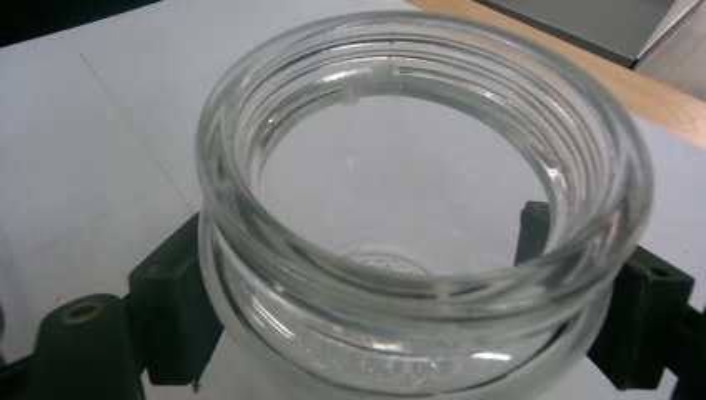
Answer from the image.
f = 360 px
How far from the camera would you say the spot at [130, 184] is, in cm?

23.0cm

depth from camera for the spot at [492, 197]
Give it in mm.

224mm

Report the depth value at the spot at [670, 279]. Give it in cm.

6.6cm

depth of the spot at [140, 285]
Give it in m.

0.064m

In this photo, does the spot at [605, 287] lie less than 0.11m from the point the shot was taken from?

yes

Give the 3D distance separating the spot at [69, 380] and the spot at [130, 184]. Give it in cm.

21.2cm

